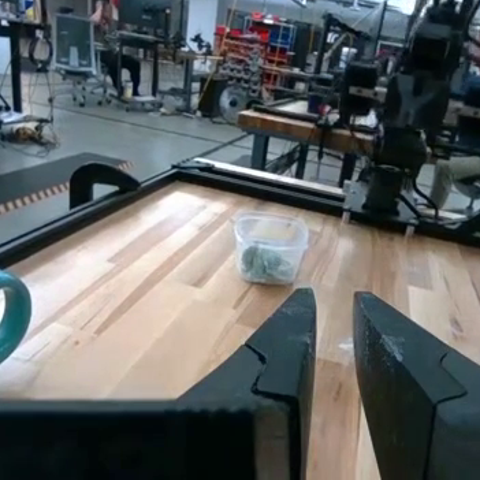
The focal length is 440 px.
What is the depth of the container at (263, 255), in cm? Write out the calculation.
Actual size ~ 7.7 cm
Edge pixels: (237, 248), (307, 248)
Apparent size = 307 - 237 = 70 px
Distance = focal length * actual size / apparent size = 440 * 7.7 / 70 = 48.4 cm
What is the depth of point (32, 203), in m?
2.627
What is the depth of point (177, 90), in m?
5.119
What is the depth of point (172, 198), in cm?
70.4
